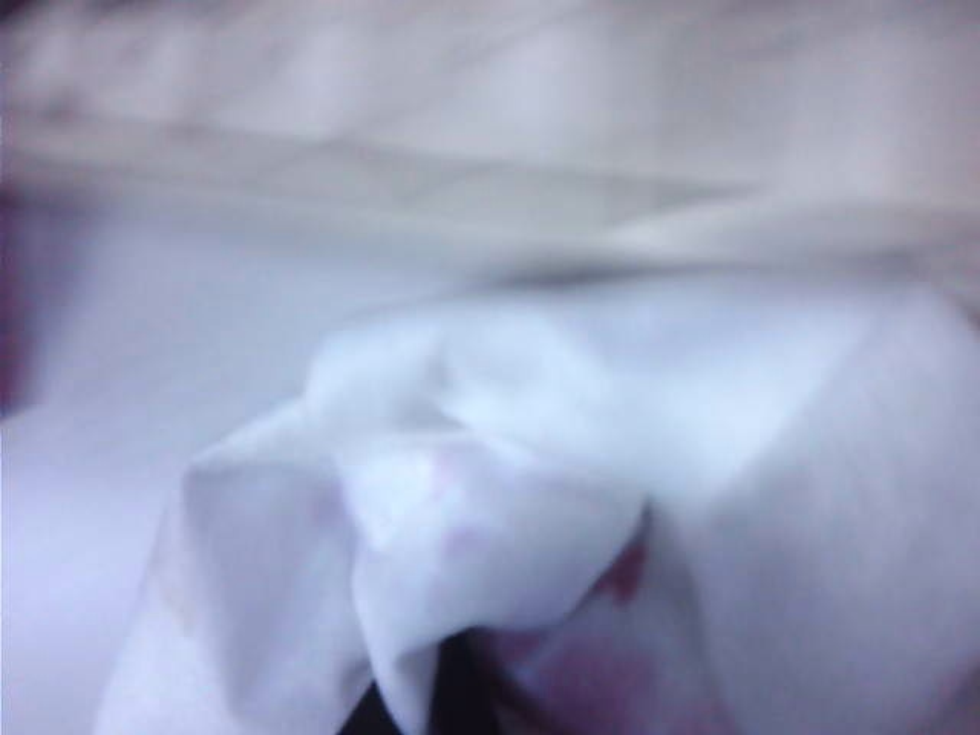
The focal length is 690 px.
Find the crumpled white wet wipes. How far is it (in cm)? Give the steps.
Position in the image: (506, 461)
Endpoints: (536, 293), (536, 703)
Size in pixels = 703 - 293 = 410 px
True size ≈ 6.3 cm
Distance = focal length × true size / size in pixels = 690 × 6.3 / 410 = 10.6 cm
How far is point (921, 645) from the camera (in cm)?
10.7
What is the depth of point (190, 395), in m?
0.136
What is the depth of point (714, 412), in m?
0.115
